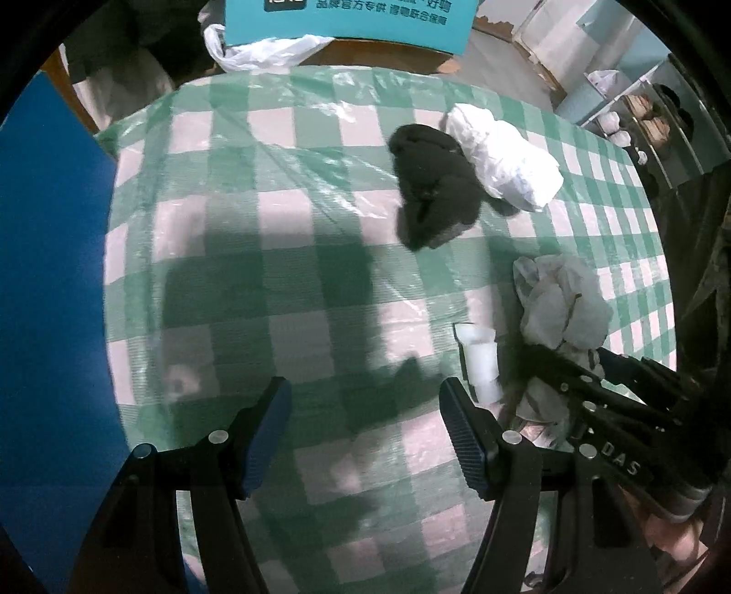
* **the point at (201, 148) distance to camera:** 127 millimetres.
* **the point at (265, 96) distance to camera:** 139 millimetres.
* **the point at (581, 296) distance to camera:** 133 millimetres.
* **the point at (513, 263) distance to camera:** 181 millimetres.
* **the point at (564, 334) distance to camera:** 137 millimetres.
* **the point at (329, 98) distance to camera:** 151 millimetres.
